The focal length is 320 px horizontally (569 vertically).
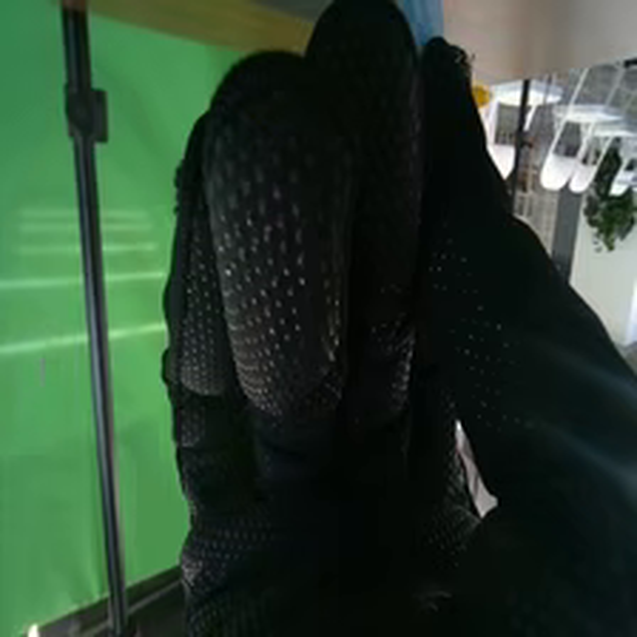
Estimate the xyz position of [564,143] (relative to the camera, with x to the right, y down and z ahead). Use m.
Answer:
(2.238, -0.898, 2.934)

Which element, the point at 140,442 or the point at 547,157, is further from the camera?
the point at 547,157

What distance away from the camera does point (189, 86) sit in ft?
3.590

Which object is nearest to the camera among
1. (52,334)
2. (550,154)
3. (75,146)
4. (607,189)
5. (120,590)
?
(75,146)

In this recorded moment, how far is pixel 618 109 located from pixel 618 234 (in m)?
1.425

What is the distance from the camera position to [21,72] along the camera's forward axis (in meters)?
0.907

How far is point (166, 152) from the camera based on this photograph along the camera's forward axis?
43.16 inches

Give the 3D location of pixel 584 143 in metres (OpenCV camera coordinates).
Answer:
(2.524, -0.936, 3.059)

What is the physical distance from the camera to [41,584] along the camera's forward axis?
44.63 inches

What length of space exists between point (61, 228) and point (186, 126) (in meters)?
0.427

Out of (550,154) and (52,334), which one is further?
(550,154)

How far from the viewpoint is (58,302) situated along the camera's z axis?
3.382 feet

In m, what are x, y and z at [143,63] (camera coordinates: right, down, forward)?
(-0.572, -0.456, 1.023)

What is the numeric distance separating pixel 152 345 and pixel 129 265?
18.2cm

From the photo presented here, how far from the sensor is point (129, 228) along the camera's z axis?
42.66 inches

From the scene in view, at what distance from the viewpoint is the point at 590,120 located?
115.08 inches

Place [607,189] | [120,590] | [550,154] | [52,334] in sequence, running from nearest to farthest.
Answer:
[120,590]
[52,334]
[550,154]
[607,189]

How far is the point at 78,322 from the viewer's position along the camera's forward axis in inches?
42.00

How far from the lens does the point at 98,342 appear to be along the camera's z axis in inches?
14.67

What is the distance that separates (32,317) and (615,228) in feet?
18.361

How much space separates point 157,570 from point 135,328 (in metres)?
0.588

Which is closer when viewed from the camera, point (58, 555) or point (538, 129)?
point (58, 555)

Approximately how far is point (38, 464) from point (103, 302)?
3.368 ft
